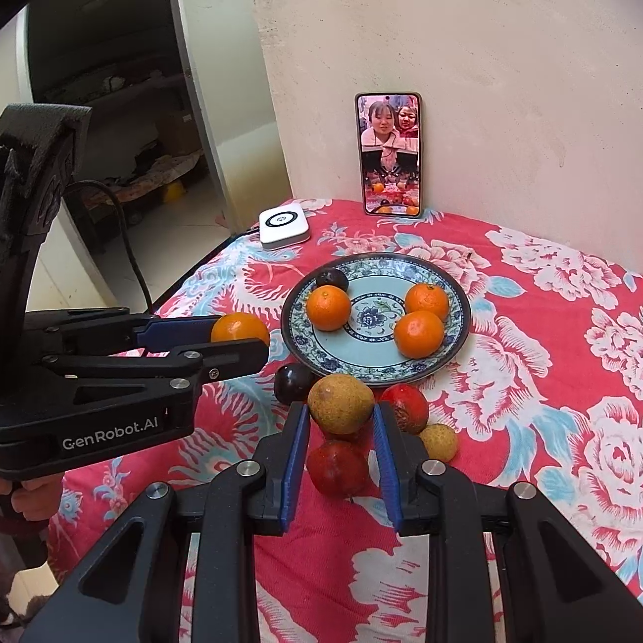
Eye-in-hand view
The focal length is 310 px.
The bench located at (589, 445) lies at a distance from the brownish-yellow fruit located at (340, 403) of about 18 centimetres.
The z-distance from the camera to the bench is 14 centimetres.
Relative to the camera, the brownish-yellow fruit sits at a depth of 11 centimetres.
